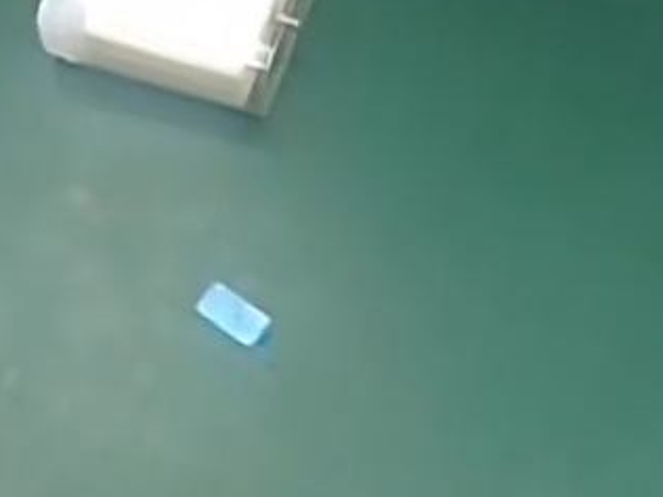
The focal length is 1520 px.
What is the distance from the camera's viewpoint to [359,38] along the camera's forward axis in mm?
335

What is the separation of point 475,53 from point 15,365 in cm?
11.9

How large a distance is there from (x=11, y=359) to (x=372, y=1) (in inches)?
4.40

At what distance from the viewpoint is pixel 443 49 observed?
33.4 cm

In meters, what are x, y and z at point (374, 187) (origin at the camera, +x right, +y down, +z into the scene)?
(0.009, -0.013, 0.321)

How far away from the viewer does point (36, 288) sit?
31.1 cm

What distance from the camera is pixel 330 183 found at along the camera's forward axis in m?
0.320

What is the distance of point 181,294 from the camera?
0.308 m

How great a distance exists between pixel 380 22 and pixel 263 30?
0.094 feet

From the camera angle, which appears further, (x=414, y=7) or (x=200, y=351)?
(x=414, y=7)

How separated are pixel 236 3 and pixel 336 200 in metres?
0.047

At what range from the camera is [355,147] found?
0.324 m

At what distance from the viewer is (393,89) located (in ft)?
1.080

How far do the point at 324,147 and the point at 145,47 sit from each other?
4.3 cm

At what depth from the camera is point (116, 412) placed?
11.74 inches

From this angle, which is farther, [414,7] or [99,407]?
[414,7]

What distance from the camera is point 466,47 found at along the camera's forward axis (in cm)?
33.5

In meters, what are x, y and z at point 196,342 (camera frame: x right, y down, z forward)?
(-0.027, 0.019, 0.304)

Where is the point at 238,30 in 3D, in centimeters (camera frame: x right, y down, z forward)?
(-2.0, -4.5, 32.1)

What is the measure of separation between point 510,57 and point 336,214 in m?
0.054
